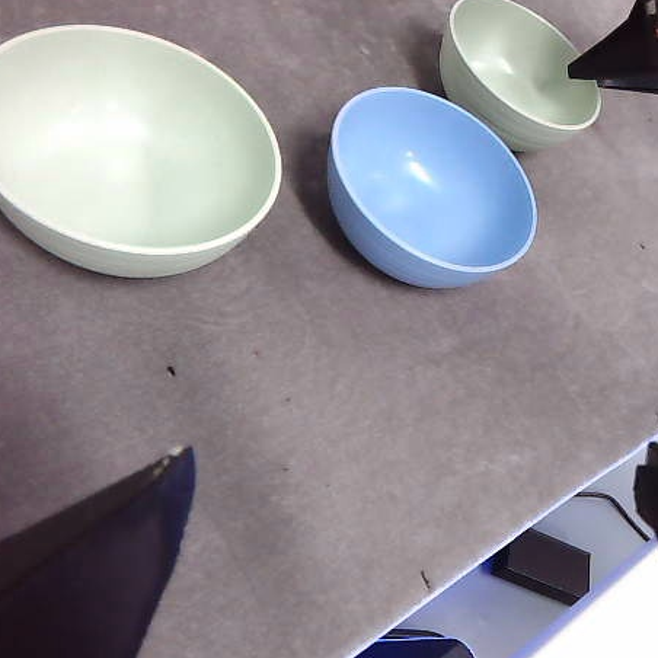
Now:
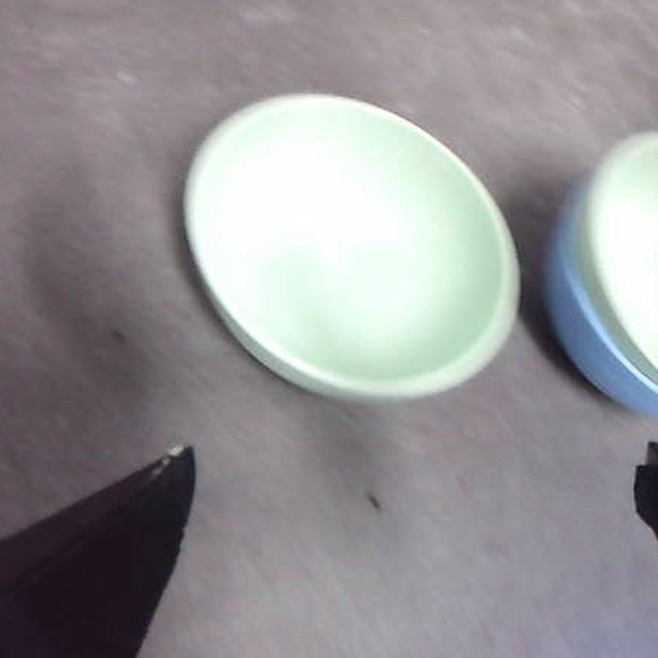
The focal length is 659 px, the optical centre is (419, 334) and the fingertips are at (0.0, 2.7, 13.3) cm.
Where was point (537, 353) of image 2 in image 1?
[329, 251]
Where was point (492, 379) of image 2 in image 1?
[287, 273]
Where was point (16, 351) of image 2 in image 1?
out of view
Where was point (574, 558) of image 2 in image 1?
[363, 405]
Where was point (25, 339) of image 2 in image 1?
out of view
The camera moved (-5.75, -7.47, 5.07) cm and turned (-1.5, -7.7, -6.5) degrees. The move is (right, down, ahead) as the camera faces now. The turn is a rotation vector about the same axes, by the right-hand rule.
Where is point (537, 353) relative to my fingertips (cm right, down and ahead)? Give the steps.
In image 1: (329, 251)
Lens distortion: small
With the camera's turn undone = (329, 251) rotated by (1.5, 7.7, 6.5) degrees = (429, 230)
Shift in y = 230 - 353 = -123 px
Pixels from centre = 230 - 334 = -104 px
Depth = (focal length * move down - pixels from centre * move ahead) / shift = (659 * (-7.47) - (-104) * 5.07) / (-123) = (-4922.73 - (-527.28)) / (-123) = -4395.45 / (-123) = 35.7 cm
Right of the camera = (x - centre x) * depth / focal length = (537 - 419) * 35.7 / 659 = 6.4 cm
Down from the camera = (y - centre y) * depth / focal length = (353 - 334) * 35.7 / 659 = 1.0 cm
From the fingertips = (right, down, depth) - fingertips = (6.4, 1.0, 35.7) - (0.0, 2.7, 13.3) = (6.4, -1.7, 22.4) cm
Would closing now pinch that exact spot? no
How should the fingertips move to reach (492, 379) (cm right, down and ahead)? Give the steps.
In image 1: (287, 273)
Lens distortion: small
With the camera's turn undone = (287, 273) rotated by (1.5, 7.7, 6.5) degrees = (385, 247)
Shift in y = 247 - 379 = -132 px
Pixels from centre = 247 - 334 = -87 px
Depth = (focal length * move down - pixels from centre * move ahead) / shift = (659 * (-7.47) - (-87) * 5.07) / (-132) = (-4922.73 - (-441.09)) / (-132) = -4481.64 / (-132) = 34.0 cm
Right of the camera = (x - centre x) * depth / focal length = (492 - 419) * 34.0 / 659 = 3.8 cm
Down from the camera = (y - centre y) * depth / focal length = (379 - 334) * 34.0 / 659 = 2.3 cm
From the fingertips = (right, down, depth) - fingertips = (3.8, 2.3, 34.0) - (0.0, 2.7, 13.3) = (3.8, -0.4, 20.7) cm
Would closing now pinch that exact spot? no
